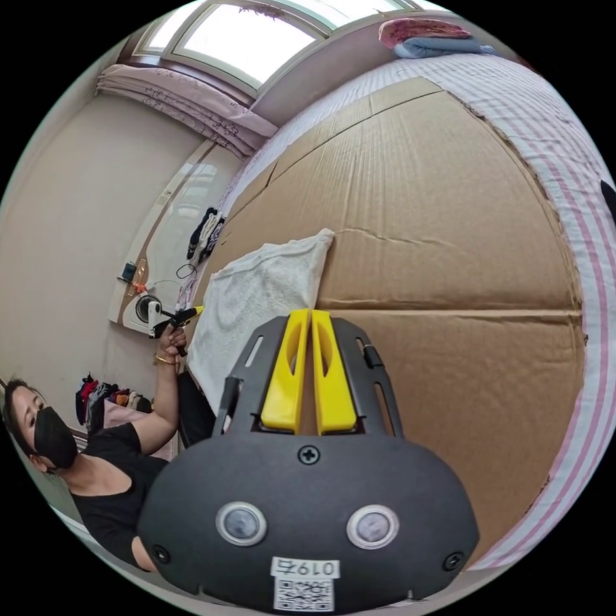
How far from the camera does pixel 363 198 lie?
0.529 meters

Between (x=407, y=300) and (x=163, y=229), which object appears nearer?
(x=407, y=300)

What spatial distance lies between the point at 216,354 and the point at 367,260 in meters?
0.986

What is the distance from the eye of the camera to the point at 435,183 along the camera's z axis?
34.7 centimetres

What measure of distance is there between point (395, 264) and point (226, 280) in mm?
1137

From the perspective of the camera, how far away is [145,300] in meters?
2.273

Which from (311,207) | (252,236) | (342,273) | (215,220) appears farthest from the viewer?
(215,220)

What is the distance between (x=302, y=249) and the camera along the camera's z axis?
65.2 cm

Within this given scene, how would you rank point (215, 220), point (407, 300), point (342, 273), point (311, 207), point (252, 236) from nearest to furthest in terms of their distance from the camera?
point (407, 300)
point (342, 273)
point (311, 207)
point (252, 236)
point (215, 220)

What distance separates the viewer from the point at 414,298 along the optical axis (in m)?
0.331

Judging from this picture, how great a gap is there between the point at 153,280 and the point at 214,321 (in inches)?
121.21

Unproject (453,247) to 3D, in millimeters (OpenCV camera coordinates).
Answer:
(296, -126, 290)

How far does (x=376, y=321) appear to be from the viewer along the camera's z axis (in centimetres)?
38.0

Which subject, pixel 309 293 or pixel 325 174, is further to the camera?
pixel 325 174

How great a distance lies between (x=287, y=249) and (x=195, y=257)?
2862 millimetres

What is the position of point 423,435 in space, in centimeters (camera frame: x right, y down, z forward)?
(20.5, 22.2, 23.1)

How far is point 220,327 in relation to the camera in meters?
1.038

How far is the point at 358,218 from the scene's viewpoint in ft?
1.698

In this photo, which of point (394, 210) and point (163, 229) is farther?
point (163, 229)

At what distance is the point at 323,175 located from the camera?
787 millimetres

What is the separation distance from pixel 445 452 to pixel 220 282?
151.4 cm

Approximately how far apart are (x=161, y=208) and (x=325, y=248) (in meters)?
4.651

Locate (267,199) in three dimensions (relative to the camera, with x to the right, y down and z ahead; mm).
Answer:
(-318, -872, 1291)
